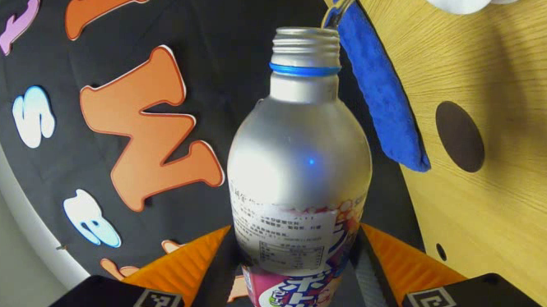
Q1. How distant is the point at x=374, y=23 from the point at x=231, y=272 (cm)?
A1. ~35.4 centimeters

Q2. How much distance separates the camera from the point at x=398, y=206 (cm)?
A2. It's about 52.0 centimeters away.

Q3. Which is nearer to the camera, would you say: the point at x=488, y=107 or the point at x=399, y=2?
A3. Closer: the point at x=488, y=107

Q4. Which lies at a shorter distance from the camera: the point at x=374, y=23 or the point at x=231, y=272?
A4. The nearer one is the point at x=231, y=272.

